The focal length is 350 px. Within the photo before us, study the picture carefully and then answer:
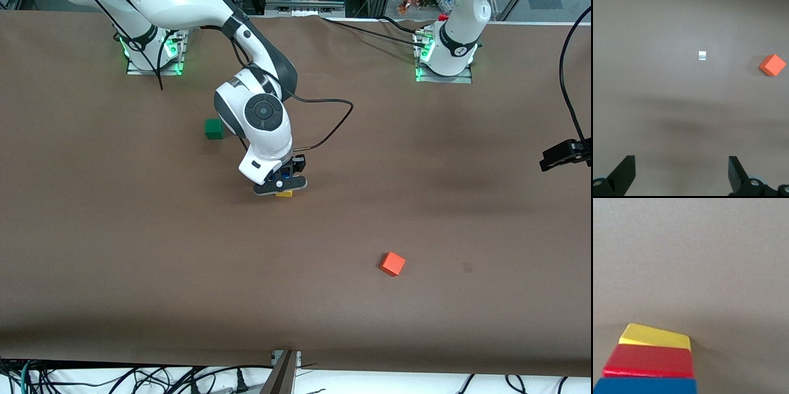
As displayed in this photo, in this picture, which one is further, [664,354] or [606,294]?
[606,294]

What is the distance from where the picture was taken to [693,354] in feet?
0.919

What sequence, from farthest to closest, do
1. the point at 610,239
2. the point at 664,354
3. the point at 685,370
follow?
the point at 610,239 → the point at 664,354 → the point at 685,370

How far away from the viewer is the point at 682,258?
0.880 ft

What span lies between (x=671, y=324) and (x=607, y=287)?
0.057m

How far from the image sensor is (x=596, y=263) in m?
0.267

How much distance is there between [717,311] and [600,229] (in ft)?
0.359

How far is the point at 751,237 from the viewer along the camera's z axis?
26.8cm

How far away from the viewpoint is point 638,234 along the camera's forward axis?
0.264 metres

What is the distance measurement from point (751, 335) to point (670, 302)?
2.73 inches

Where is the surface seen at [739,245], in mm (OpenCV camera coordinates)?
(36, -38, 268)

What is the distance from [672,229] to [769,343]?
0.385ft

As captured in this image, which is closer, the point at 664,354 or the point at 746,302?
the point at 664,354

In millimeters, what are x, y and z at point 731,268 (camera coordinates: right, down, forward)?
(30, -21, 271)

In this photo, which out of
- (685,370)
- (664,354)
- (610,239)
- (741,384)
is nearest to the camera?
(685,370)

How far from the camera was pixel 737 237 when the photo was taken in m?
0.267

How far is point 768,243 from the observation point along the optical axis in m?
0.269

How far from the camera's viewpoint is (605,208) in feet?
0.855

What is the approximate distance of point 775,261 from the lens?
271 mm

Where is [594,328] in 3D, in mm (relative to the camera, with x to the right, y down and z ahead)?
(-77, 26, 274)

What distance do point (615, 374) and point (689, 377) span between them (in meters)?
0.039

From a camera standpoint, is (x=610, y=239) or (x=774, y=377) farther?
(x=774, y=377)

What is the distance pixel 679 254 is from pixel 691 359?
9.2 centimetres
